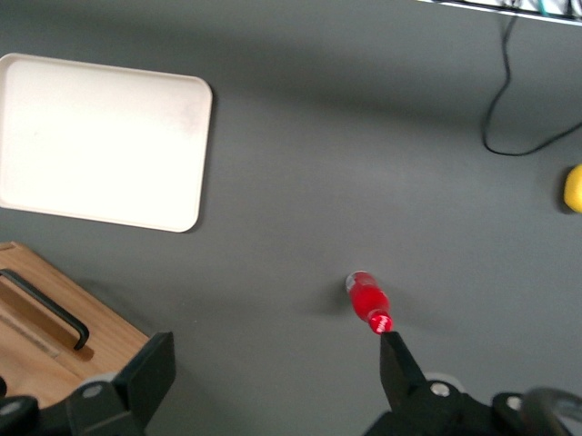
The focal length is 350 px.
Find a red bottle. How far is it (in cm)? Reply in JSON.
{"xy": [370, 303], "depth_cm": 47.6}
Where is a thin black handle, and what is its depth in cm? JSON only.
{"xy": [13, 276], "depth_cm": 50.3}
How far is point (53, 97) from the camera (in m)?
0.609
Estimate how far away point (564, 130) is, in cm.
59.0
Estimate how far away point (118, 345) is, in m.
0.566
